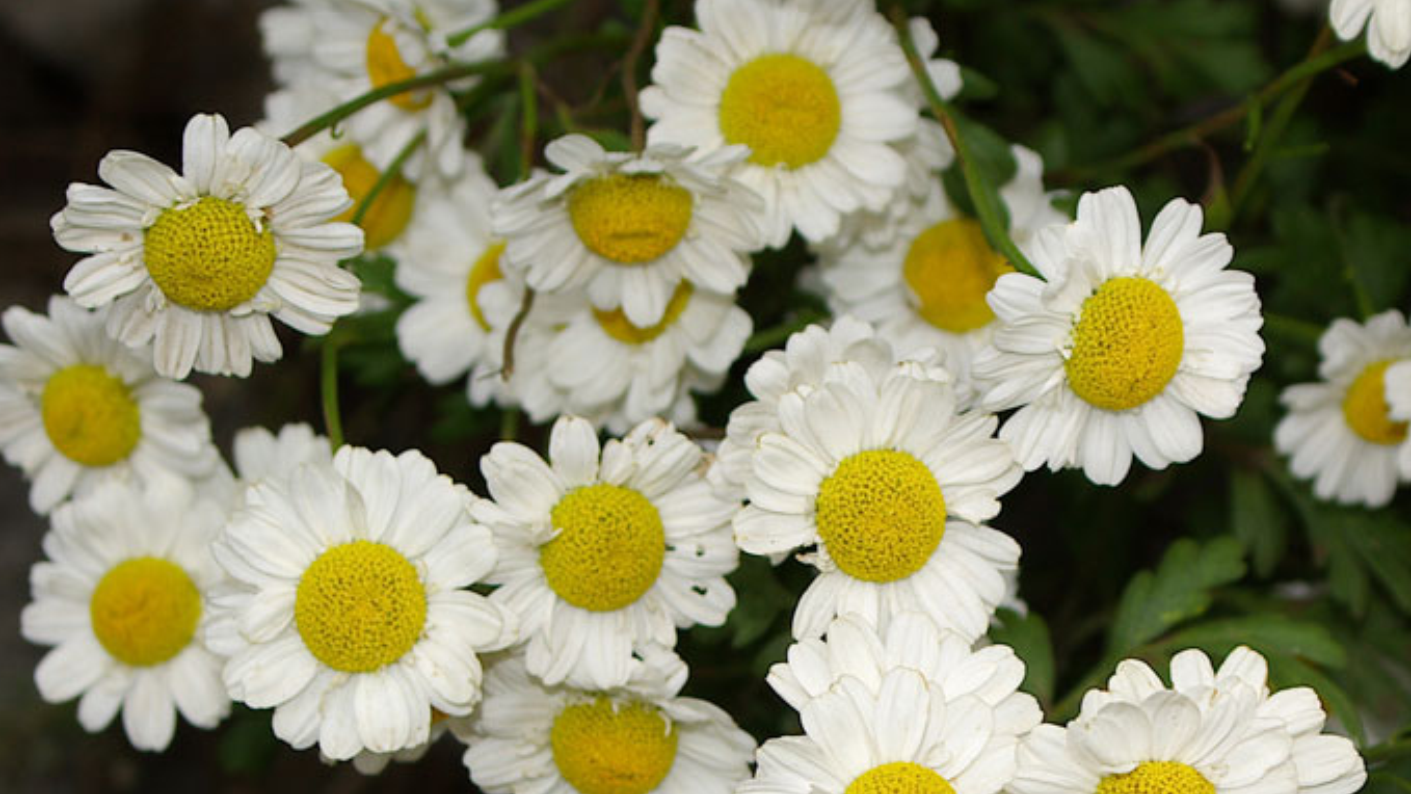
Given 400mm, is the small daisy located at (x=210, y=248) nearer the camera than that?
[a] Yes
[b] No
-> a
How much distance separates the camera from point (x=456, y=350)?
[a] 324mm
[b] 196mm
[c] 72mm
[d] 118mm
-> b
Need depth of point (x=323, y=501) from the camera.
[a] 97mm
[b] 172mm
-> b
